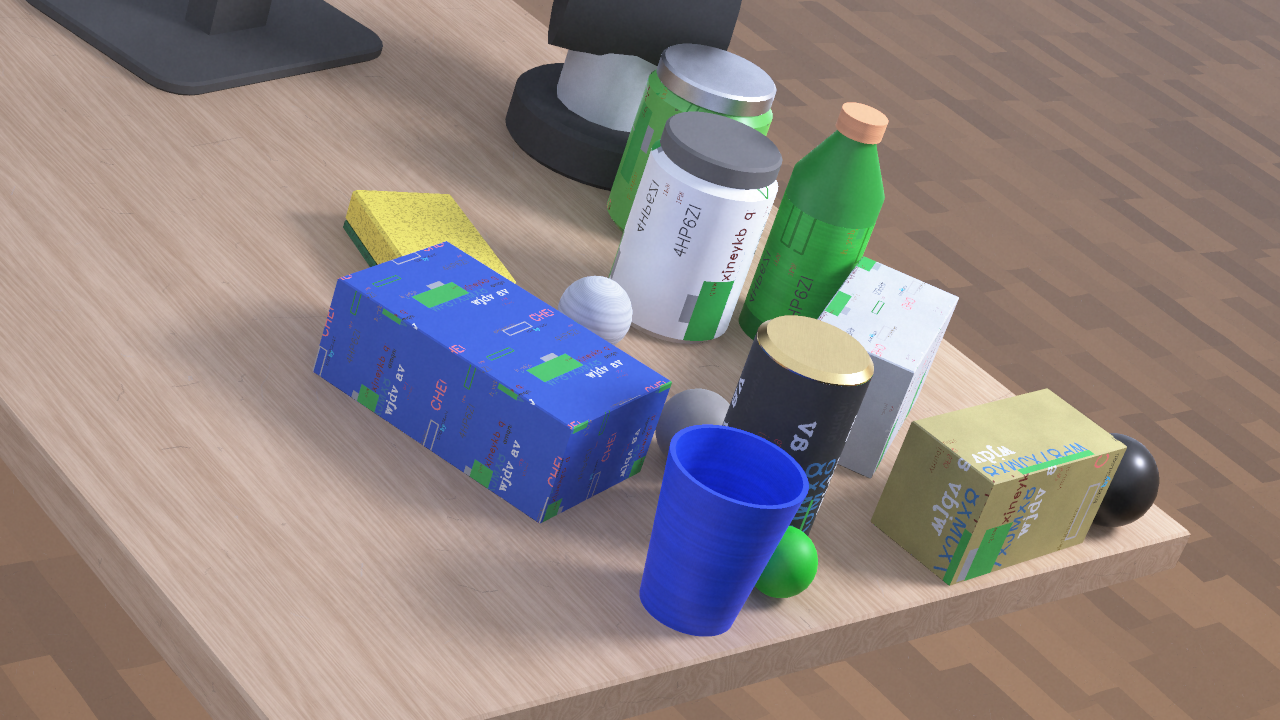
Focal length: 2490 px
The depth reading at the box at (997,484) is 4.5 ft.
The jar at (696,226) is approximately 0.3 ft in width.
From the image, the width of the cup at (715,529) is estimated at 0.2 ft.
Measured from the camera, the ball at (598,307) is 4.9 ft away.
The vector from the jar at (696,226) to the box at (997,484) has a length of 0.9 ft.
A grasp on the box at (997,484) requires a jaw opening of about 0.3 ft.
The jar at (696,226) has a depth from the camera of 4.9 ft.
